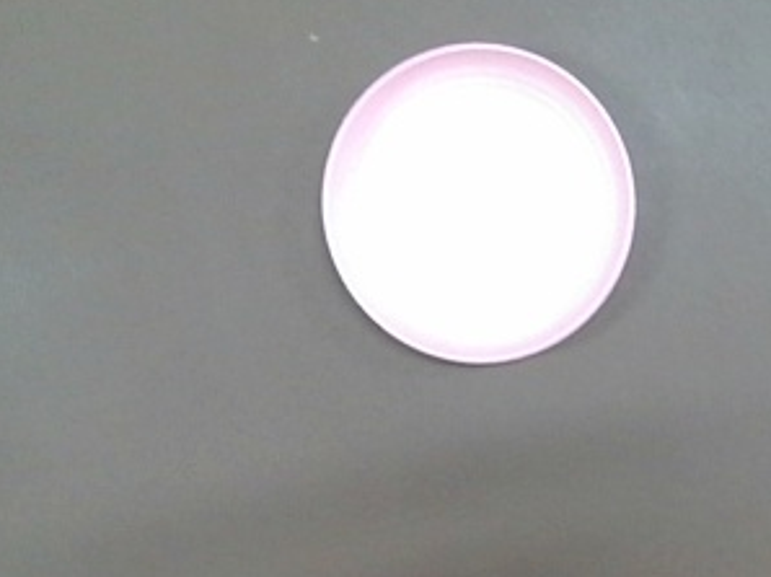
- Quick one: is the pink plate at (479, 197) under 11 cm wide?
= No
- What's the camera's distance to the pink plate at (479, 197) (cm)? No need to be exact. Just the number.
= 64
